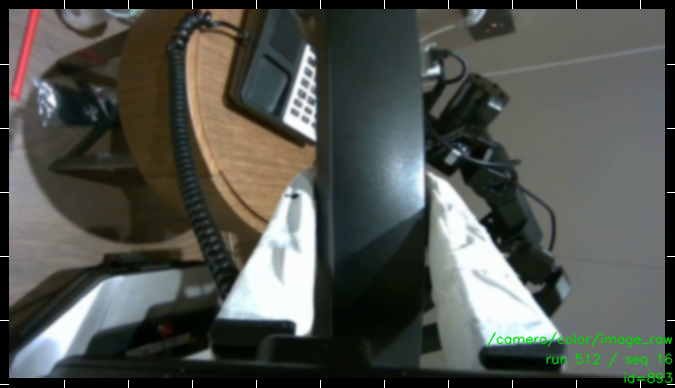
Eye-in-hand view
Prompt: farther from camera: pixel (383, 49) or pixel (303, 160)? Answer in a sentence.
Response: Of the two, pixel (383, 49) and pixel (303, 160), the farther is pixel (303, 160).

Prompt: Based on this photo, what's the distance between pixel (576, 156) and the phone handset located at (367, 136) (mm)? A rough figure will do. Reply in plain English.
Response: Straight-line distance, pixel (576, 156) to the phone handset located at (367, 136): 948 mm.

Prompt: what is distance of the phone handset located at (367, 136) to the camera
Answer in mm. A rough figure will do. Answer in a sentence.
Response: From the viewpoint of this photo, the phone handset located at (367, 136) is 102 mm away.

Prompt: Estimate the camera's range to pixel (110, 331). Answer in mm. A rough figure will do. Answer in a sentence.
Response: The distance from the camera to pixel (110, 331) is 577 mm.

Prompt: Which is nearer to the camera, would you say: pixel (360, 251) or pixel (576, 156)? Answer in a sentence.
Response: Of the two, pixel (360, 251) and pixel (576, 156), the one nearest the camera is pixel (360, 251).

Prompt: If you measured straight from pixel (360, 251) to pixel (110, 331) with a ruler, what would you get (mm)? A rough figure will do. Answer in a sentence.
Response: Pixel (360, 251) and pixel (110, 331) sit about 671 mm from each other.

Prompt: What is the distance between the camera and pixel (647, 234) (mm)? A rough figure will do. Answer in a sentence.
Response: Pixel (647, 234) is at a depth of 738 mm.

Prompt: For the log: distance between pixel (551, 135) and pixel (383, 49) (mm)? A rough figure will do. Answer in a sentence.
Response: Pixel (551, 135) and pixel (383, 49) are 954 mm apart.

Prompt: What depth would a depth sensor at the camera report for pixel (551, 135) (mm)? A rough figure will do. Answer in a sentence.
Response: Pixel (551, 135) appears at a camera distance of 871 mm.

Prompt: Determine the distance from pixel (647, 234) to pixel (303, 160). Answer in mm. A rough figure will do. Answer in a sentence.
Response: Pixel (647, 234) and pixel (303, 160) are 799 mm apart.

